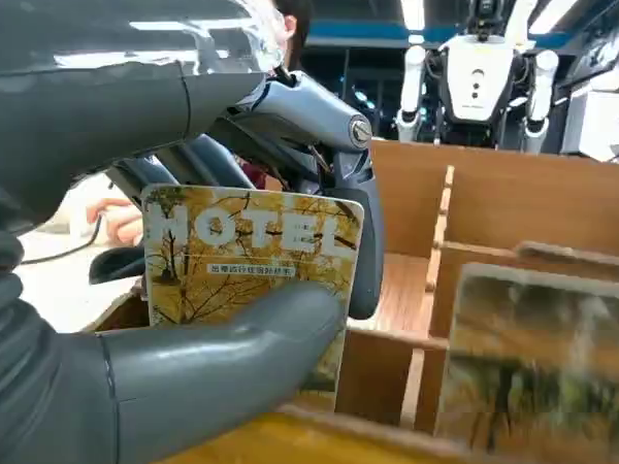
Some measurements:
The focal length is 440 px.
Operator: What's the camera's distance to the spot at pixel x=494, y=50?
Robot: 171.1 cm.
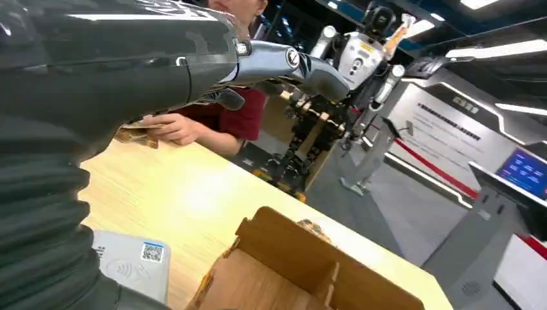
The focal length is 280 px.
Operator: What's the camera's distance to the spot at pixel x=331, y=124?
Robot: 214.1 cm.
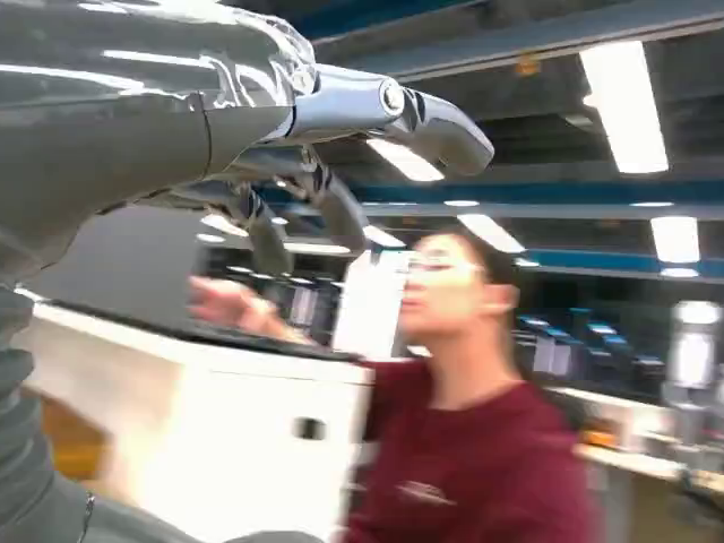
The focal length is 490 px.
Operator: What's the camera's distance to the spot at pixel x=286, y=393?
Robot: 40.0 cm.
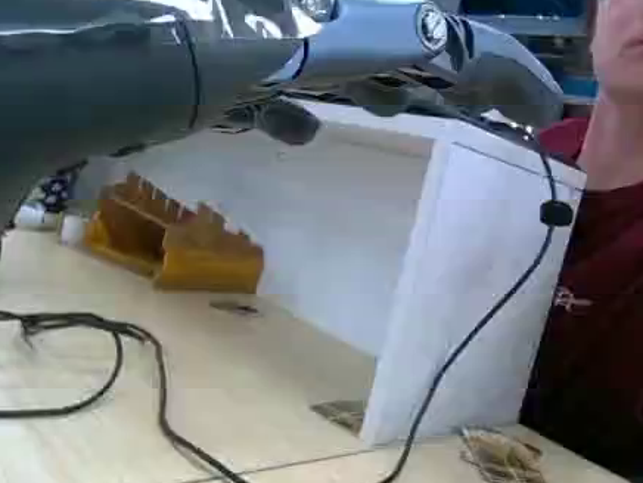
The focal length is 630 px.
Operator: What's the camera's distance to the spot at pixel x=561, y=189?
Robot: 53.5 cm.
